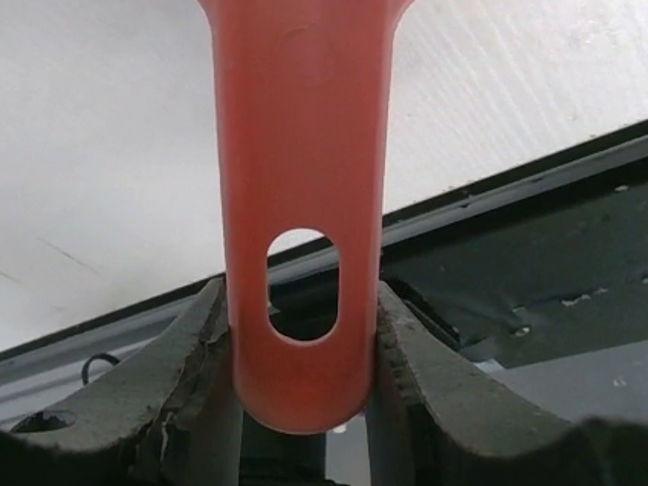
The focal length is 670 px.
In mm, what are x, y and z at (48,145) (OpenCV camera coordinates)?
(-97, -34, 229)

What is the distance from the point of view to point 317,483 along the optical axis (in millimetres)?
330

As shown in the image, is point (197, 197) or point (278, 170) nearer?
point (278, 170)

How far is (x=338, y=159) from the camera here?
0.110 m

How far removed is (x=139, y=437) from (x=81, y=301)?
0.277 meters

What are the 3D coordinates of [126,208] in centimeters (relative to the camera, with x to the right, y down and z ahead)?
(-7.8, -1.4, 26.0)

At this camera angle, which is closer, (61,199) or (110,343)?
(61,199)

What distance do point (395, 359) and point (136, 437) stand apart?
1.76 inches

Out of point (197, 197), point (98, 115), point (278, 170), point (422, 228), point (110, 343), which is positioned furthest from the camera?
point (110, 343)

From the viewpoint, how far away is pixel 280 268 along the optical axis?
0.303 meters

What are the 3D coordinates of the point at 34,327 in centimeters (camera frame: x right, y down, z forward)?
(-15.4, 4.5, 35.0)

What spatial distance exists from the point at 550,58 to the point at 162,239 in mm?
166

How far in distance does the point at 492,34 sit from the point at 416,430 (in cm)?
13.6

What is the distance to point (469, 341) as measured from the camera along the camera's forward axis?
34.5cm

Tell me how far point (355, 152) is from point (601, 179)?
0.168 m

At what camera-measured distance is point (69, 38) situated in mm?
190

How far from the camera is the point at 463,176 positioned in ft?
0.773

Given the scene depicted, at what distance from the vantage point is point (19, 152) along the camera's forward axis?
233 millimetres

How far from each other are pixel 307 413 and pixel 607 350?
27.7cm

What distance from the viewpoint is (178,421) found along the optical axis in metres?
0.085

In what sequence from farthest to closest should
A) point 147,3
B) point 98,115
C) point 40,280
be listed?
point 40,280 > point 98,115 > point 147,3

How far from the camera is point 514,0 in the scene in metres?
0.176

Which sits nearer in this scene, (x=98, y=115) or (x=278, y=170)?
(x=278, y=170)
